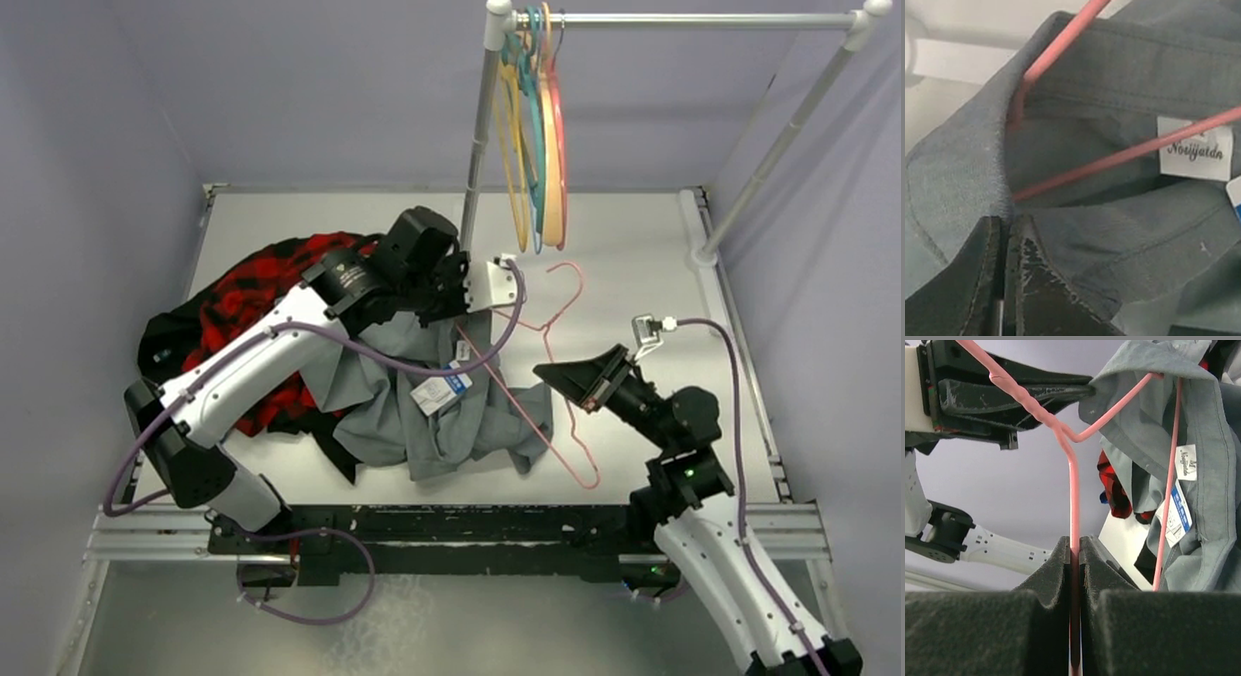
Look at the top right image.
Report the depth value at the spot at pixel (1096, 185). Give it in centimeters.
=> 23.0 centimeters
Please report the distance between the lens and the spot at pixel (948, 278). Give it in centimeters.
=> 9.9 centimeters
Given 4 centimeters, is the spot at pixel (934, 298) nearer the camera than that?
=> no
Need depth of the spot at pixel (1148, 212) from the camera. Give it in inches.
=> 8.4 inches
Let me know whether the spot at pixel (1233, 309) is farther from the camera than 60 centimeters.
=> no
